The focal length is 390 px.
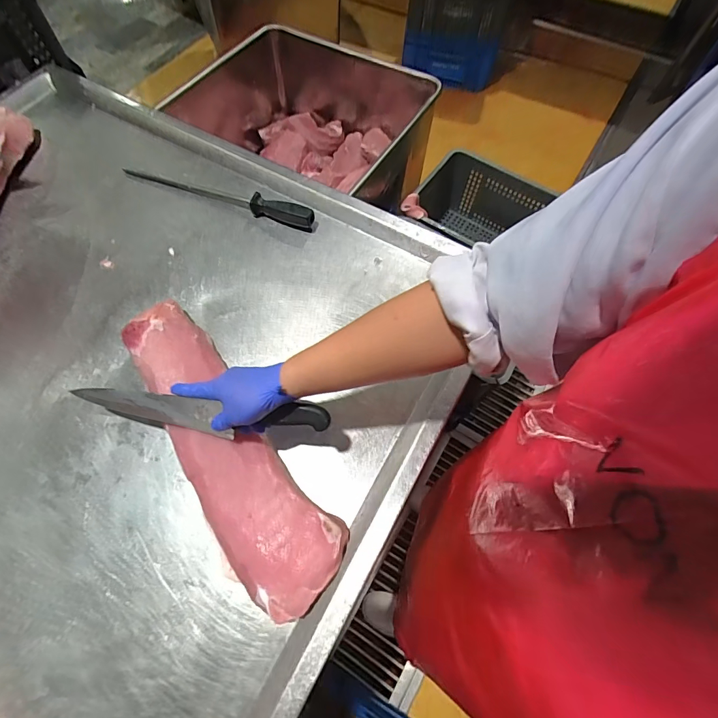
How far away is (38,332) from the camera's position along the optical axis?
0.650m

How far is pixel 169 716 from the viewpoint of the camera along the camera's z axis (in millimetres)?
451

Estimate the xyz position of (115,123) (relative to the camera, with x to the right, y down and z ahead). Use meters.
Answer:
(-0.517, -0.502, 0.829)

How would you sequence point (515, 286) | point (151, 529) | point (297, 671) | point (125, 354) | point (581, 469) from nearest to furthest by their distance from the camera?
1. point (581, 469)
2. point (515, 286)
3. point (297, 671)
4. point (151, 529)
5. point (125, 354)

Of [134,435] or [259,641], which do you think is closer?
[259,641]

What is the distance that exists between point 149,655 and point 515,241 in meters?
0.617

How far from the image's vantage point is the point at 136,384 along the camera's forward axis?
60.8 centimetres

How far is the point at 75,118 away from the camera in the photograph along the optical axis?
2.790 ft

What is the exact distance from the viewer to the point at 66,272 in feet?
2.273

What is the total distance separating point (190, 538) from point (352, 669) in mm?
893

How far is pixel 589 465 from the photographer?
10.11 inches

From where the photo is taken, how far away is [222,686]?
46.1cm

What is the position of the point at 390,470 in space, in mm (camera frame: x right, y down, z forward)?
(44, 157, 546)

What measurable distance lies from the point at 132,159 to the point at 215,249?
0.290m

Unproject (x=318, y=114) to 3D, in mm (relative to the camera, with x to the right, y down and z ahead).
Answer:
(-154, -922, 1469)

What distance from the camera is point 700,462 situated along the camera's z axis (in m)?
0.189

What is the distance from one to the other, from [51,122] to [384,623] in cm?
149.7

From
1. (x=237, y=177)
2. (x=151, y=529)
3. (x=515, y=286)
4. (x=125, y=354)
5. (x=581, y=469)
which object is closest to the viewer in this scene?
(x=581, y=469)

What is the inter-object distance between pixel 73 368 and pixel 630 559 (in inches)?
28.94

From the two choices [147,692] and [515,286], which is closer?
[515,286]

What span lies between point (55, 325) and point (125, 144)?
1.349 ft

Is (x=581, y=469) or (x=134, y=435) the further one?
(x=134, y=435)

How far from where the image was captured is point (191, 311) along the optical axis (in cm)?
66.7
